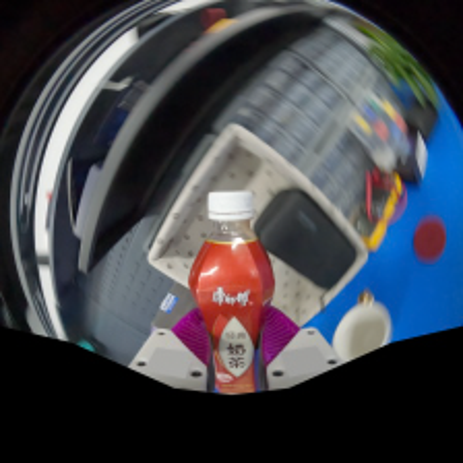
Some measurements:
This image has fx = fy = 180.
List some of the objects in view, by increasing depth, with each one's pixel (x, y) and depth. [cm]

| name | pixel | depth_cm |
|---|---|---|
| black case | [294, 228] | 26.3 |
| beige plastic basket | [238, 160] | 29.8 |

